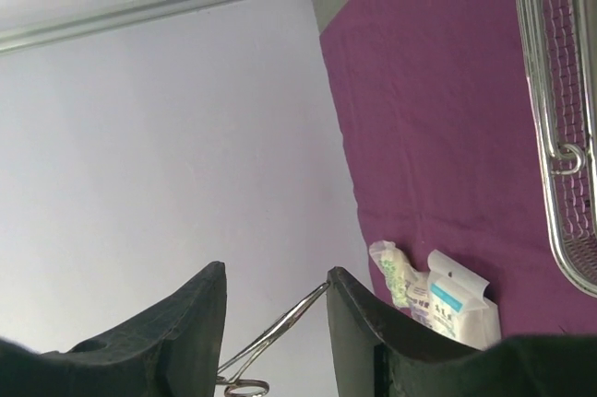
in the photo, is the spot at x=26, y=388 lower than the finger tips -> Yes.
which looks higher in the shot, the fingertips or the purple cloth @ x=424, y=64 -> The purple cloth @ x=424, y=64 is higher in the shot.
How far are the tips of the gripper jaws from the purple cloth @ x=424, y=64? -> Around 36.2 centimetres to the purple cloth @ x=424, y=64.
